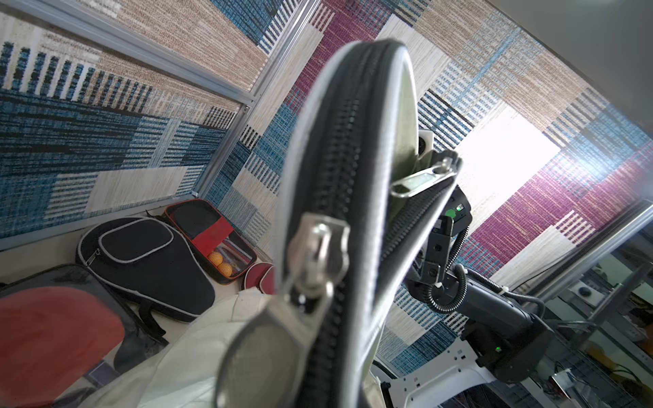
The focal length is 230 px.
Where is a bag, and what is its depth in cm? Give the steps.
Pixel: (225, 255)
Opposite edges: (179, 203), (241, 274)
Size in the image = sqrt((241 - 179)^2 + (274 - 203)^2) = 94 px
True size ≈ 27.9 cm
Depth = focal length * true size / size in the image = 230 * 27.9 / 94 = 68.3 cm
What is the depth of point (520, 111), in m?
0.60
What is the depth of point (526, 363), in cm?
37.7
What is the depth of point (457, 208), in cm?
30.4
